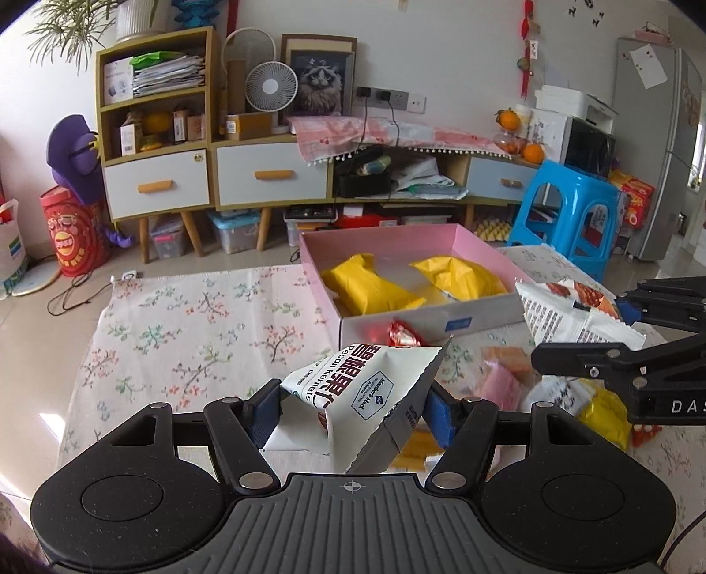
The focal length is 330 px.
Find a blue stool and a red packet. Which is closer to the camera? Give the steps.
Blue stool: at (569, 207), depth: about 95.5 cm
Red packet: at (402, 337), depth: about 28.9 cm
Depths: 28.9 < 95.5
Answer: red packet
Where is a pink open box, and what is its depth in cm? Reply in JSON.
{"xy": [418, 283], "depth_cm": 42.4}
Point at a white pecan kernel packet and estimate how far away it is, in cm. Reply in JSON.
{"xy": [366, 387], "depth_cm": 11.8}
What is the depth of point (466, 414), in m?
0.10
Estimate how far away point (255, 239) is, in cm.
114.6
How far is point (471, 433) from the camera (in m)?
0.08
